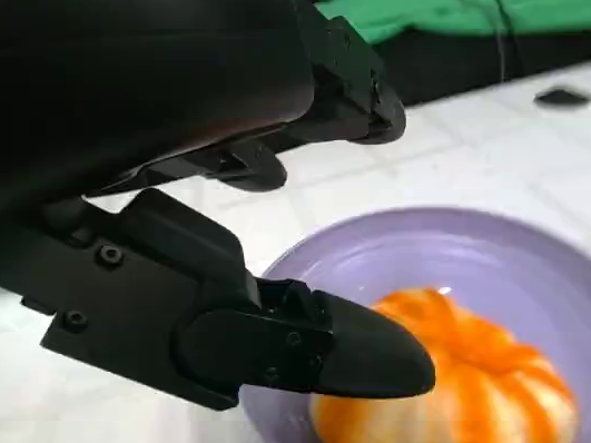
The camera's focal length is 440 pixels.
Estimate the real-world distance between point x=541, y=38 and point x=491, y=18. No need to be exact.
~72 millimeters

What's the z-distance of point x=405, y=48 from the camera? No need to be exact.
~499 millimeters

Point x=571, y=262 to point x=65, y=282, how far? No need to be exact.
~249 millimeters

